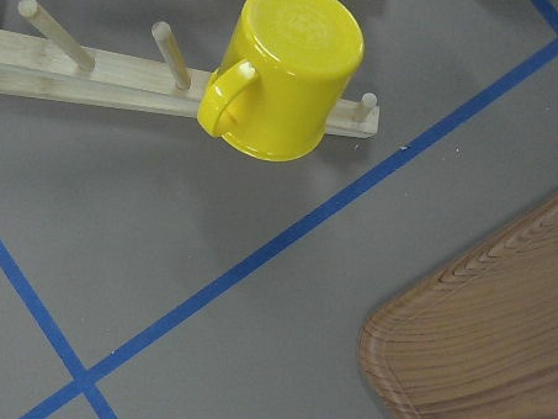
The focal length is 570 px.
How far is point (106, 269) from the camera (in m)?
0.39
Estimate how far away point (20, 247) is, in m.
0.39
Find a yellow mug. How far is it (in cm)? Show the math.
Position in the image: (293, 56)
Opposite edges: (230, 45), (338, 99)
Apparent size = √((338 − 230)² + (99 − 45)²) = 121 px
Actual size ≈ 6.2 cm
Distance from the camera = focal length × actual size ÷ apparent size = 570 × 6.2 ÷ 121 = 29.2 cm
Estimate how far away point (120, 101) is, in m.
0.38
